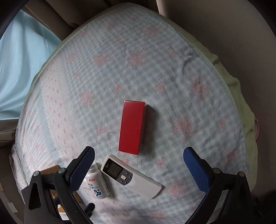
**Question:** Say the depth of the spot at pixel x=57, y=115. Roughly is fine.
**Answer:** Around 12 inches.

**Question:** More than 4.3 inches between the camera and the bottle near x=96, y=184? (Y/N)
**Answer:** Y.

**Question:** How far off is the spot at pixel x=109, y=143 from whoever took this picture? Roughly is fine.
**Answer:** Around 10 inches.

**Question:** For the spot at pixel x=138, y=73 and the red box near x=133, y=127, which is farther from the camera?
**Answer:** The spot at pixel x=138, y=73.

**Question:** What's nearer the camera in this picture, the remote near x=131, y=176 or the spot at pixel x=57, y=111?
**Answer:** The remote near x=131, y=176.

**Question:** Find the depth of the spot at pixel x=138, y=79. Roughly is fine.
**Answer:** Around 9 inches.

